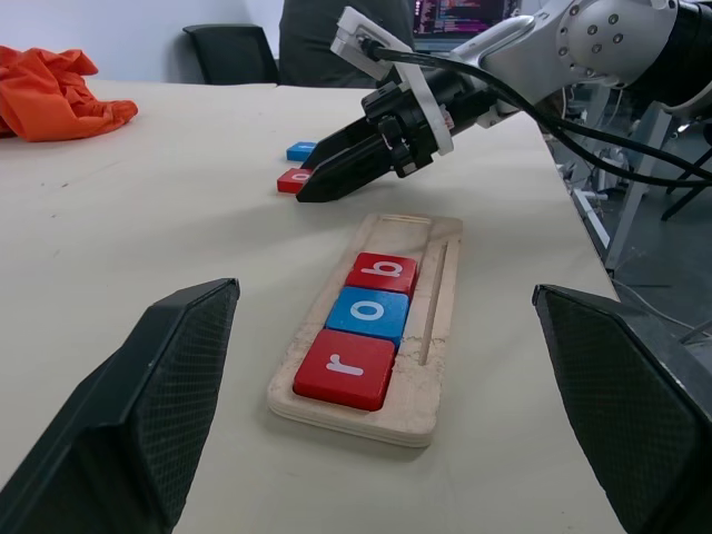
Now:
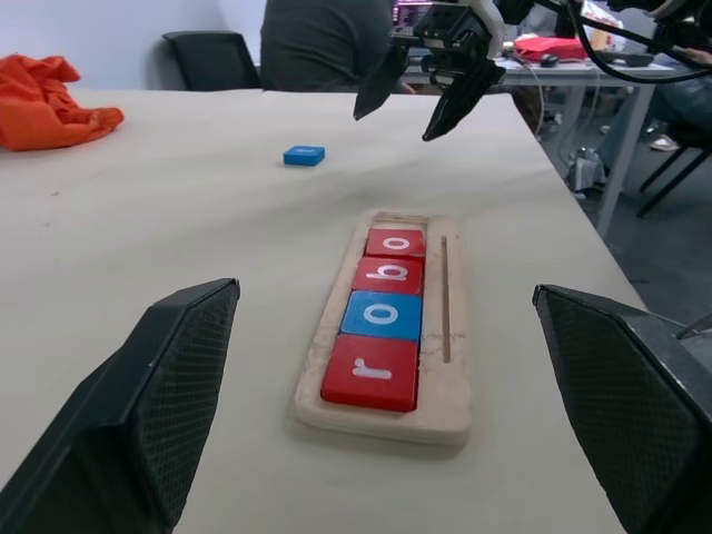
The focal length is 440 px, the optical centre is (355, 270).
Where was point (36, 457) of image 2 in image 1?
on the gripper
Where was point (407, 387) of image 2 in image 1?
[376, 386]
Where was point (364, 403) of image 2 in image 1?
[332, 400]
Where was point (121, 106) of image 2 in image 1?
[136, 99]
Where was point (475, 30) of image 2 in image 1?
moved
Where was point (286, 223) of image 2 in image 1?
[283, 219]
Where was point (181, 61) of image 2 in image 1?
[201, 54]
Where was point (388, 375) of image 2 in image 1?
[360, 372]
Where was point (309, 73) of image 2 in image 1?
[327, 68]
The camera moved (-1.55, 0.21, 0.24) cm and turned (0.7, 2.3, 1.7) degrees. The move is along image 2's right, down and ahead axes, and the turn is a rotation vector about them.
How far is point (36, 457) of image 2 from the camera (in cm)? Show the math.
In image 1: it moves with the camera, so can't triangulate
Depth ≈ 5.3 cm
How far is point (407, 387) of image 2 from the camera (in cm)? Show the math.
In image 1: (376, 386)
Lens distortion: small
Without the rotation = (376, 386) rotated by (-0.7, -2.3, -1.7) degrees = (362, 391)
Disparity in x = 362 - 407 = -45 px
Pixels from centre = 362 - 355 = 7 px
Depth = (focal length × move right - pixels from centre × move ahead) / disparity = (440 × (-1.55) - 7 × 0.24) / (-45) = (-682 - 1.68) / (-45) = -683.68 / (-45) = 15.2 cm
